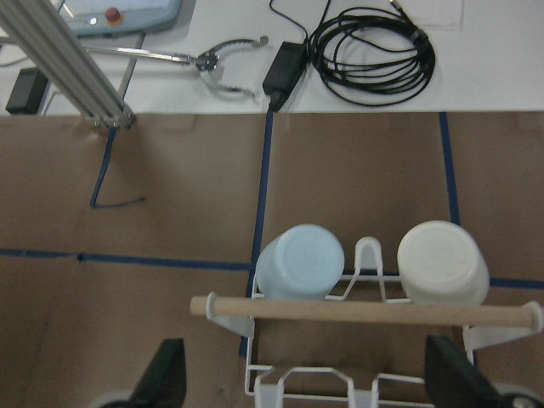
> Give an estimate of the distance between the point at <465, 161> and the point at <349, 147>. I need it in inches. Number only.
5.7
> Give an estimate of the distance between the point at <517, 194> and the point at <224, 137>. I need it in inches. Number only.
15.1
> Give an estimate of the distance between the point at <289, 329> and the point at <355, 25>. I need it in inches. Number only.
21.6
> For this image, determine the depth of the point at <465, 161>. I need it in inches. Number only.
19.5
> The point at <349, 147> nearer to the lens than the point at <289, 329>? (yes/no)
no
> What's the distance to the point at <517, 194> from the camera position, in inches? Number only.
18.4
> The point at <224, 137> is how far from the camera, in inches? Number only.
22.3
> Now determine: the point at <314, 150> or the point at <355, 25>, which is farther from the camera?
point at <355, 25>
